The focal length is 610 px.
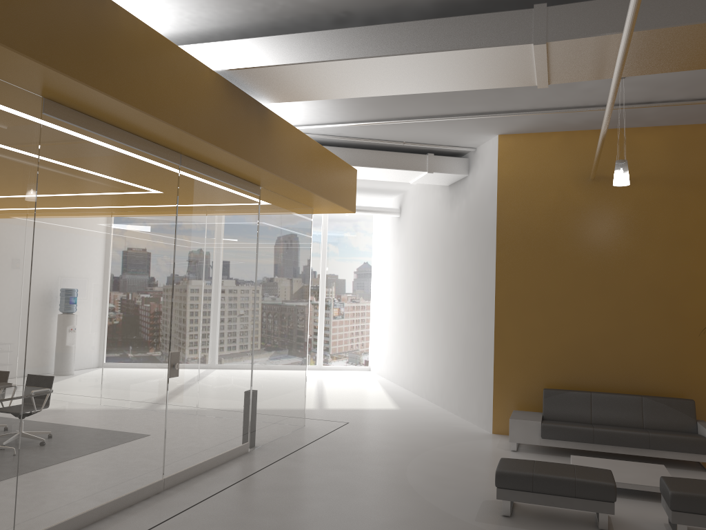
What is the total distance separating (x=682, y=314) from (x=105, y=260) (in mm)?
7379

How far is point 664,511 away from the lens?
18.9 feet

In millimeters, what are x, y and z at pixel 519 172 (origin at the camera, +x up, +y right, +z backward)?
(1396, 2507, -9204)

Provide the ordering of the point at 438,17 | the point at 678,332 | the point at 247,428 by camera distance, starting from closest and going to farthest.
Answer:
the point at 438,17 → the point at 247,428 → the point at 678,332

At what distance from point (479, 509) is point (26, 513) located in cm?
376

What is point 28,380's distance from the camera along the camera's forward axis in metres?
4.38

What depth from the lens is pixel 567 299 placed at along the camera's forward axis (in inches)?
349

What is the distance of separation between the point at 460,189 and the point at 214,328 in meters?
5.71

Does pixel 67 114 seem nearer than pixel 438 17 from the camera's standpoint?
Yes

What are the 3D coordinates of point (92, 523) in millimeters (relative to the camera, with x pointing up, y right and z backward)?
(-2105, -2122, -4985)

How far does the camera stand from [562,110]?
799 cm

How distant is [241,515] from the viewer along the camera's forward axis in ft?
17.3

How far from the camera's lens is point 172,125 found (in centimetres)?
512

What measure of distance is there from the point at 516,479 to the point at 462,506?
635 mm

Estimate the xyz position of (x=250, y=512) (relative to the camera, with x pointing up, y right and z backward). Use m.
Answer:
(-2.17, -0.90, -5.37)

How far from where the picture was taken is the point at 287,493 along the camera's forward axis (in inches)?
233

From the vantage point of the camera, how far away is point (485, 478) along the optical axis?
668 cm

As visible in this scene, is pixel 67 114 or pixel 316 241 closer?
pixel 67 114

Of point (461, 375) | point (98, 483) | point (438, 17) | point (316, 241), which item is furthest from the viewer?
point (316, 241)

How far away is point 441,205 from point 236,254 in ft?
18.4

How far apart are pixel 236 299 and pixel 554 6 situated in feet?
14.7

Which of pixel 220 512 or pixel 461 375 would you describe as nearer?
pixel 220 512

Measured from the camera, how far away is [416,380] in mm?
12816
